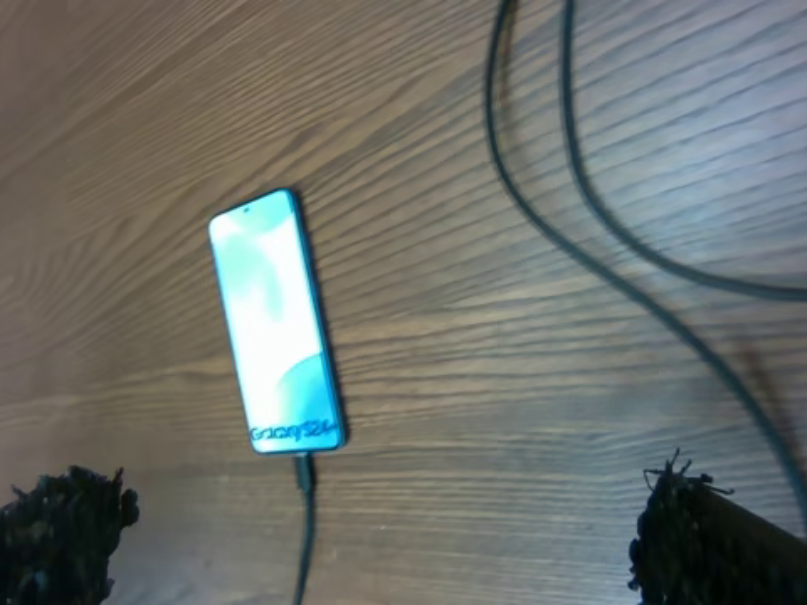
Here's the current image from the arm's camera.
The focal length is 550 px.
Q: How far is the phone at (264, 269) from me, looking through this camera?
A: The camera is 33.6 centimeters from the phone at (264, 269).
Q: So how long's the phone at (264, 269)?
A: I'd put the phone at (264, 269) at 15.6 centimeters.
